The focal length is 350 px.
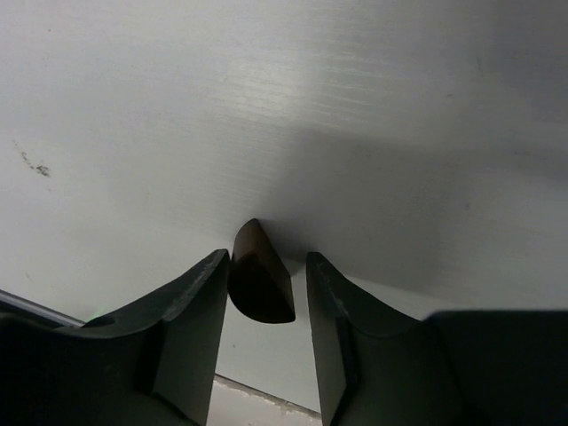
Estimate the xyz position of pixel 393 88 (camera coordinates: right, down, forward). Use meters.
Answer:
(0.033, -0.039, 0.102)

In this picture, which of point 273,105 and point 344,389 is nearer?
point 344,389

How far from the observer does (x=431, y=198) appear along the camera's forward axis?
0.117 m

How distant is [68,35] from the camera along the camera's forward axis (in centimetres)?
12.8

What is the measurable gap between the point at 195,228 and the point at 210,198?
0.85 inches

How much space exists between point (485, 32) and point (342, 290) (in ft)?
0.252

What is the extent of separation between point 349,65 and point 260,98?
0.031 metres

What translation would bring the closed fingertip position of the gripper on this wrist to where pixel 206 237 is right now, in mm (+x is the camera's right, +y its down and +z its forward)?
(-30, -8, 15)

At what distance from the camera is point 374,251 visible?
13.7 centimetres

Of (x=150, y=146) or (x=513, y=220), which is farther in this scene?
(x=150, y=146)

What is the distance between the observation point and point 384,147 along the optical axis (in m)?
0.113

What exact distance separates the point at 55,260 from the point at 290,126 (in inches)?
7.57

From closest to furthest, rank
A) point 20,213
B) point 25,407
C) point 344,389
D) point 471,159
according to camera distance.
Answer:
point 25,407 < point 344,389 < point 471,159 < point 20,213

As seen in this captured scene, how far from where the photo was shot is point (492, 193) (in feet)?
0.360

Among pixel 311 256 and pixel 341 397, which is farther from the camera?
pixel 311 256

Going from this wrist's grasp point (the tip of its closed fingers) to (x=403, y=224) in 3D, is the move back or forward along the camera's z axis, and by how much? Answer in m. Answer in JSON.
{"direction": "back", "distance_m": 0.023}

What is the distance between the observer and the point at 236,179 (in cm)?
14.0

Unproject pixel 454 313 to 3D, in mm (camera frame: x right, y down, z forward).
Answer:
(17, 9, 34)

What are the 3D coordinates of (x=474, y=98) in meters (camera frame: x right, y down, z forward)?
(0.055, -0.034, 0.097)

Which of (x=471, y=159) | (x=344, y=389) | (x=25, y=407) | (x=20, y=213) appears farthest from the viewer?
(x=20, y=213)

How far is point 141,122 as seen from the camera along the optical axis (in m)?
0.139

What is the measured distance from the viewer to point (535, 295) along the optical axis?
12.5cm

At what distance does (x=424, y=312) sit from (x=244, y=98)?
11.3cm

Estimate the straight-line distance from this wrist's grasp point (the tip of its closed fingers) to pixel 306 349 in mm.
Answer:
69

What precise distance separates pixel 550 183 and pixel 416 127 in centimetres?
4.3

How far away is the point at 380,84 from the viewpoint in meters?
0.103

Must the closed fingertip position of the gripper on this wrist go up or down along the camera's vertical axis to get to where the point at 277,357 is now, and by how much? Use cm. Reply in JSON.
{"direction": "down", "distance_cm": 6.4}
